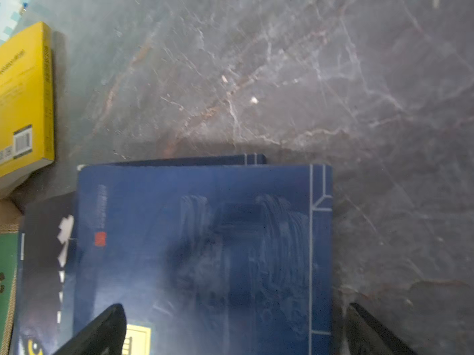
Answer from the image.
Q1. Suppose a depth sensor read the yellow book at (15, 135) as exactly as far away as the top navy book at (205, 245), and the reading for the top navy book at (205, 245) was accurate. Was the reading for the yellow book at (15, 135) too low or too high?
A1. too low

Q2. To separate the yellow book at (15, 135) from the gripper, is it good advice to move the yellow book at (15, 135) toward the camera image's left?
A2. yes

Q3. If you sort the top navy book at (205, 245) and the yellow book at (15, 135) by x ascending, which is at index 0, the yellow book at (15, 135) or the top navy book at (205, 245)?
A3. the yellow book

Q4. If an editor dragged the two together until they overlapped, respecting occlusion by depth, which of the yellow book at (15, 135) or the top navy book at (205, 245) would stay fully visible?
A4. the top navy book

